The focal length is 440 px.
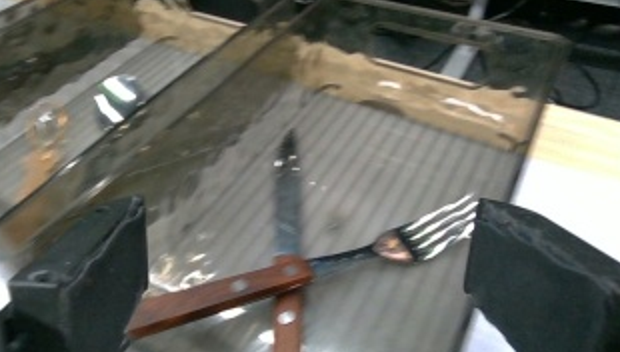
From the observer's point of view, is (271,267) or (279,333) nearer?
(279,333)

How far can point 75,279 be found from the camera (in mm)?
60

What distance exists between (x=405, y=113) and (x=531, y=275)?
0.855 feet

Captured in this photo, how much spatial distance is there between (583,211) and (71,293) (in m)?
0.28

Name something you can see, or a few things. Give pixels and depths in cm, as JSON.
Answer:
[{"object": "knife", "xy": [289, 279], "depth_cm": 22.0}]

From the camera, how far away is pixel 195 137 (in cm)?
24.1

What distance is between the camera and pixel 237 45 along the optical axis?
27.0 centimetres

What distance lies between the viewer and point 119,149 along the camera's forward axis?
21.2 centimetres

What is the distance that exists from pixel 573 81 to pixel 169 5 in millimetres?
1526

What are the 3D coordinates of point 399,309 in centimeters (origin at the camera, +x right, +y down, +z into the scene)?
(4.5, 6.8, 22.5)

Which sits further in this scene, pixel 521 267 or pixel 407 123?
pixel 407 123

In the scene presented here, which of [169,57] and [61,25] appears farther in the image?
[169,57]

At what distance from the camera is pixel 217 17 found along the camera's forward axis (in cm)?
37.3

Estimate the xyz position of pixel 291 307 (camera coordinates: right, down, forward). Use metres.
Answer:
(-0.010, 0.065, 0.214)

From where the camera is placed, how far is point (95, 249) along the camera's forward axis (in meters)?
0.07

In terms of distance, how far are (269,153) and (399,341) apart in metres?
0.15

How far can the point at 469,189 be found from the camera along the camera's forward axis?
0.931ft

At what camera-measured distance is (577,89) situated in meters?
1.51
